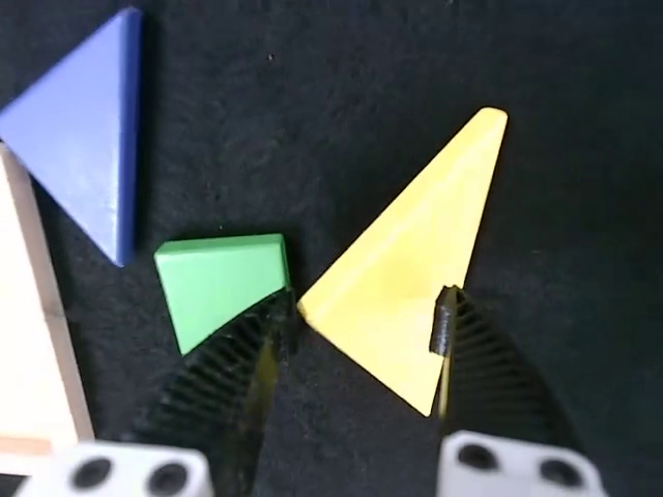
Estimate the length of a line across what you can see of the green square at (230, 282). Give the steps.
True span ≈ 3.5 cm
Edges: (165, 301), (286, 267)
Apparent span = sqrt((286 - 165)^2 + (301 - 267)^2) = 126 px
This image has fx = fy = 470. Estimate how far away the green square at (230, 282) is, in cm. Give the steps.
Depth = focal length * true span / apparent span = 470 * 3.5 / 126 = 13.1 cm
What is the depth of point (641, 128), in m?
0.115
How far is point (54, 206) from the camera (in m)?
0.130
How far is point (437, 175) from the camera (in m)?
0.116
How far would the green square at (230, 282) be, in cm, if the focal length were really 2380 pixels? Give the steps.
Depth = focal length * true span / apparent span = 2380 * 3.5 / 126 = 66.1 cm
